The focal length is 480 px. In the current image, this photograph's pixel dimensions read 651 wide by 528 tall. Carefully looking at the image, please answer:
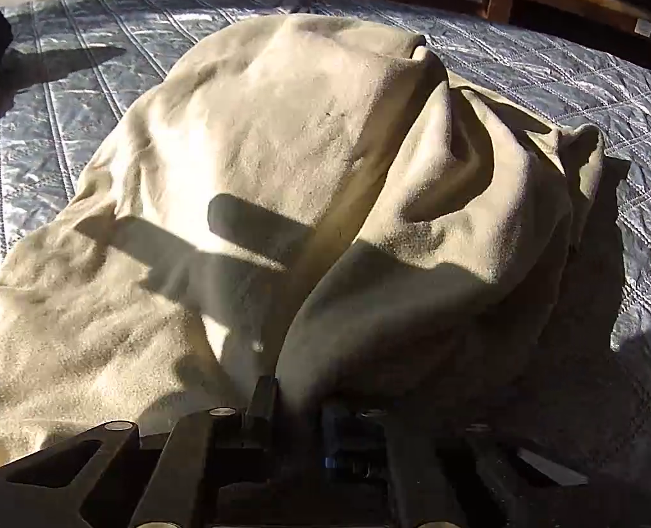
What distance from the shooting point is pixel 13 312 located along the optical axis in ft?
0.513

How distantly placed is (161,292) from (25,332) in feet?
0.184

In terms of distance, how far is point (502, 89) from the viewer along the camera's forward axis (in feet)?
1.241

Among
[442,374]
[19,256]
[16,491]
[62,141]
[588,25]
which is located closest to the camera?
[16,491]

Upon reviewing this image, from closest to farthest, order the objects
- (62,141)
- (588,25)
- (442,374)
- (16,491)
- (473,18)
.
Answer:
(16,491), (442,374), (62,141), (473,18), (588,25)

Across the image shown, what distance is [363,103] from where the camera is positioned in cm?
18.1

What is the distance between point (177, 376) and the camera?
146mm

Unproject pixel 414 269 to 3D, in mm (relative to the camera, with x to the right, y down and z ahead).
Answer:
(29, 2, 154)

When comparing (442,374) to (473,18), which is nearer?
(442,374)

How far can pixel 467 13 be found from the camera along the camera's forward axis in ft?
3.008

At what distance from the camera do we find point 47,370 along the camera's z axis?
0.146 metres

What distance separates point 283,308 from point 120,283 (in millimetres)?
67

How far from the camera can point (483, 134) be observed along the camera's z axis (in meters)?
0.185

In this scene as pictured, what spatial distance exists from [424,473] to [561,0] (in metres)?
1.018

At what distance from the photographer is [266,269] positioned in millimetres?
158

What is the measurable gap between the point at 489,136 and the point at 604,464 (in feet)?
0.481

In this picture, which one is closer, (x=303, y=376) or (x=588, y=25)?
(x=303, y=376)

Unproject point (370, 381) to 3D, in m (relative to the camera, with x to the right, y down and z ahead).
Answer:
(0.013, 0.034, 0.138)

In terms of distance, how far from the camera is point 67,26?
18.84 inches

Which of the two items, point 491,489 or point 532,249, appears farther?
point 532,249

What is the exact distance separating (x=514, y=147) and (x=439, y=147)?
3.4 centimetres

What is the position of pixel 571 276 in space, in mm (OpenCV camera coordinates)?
(133, 5, 235)

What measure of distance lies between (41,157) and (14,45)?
1.034 feet
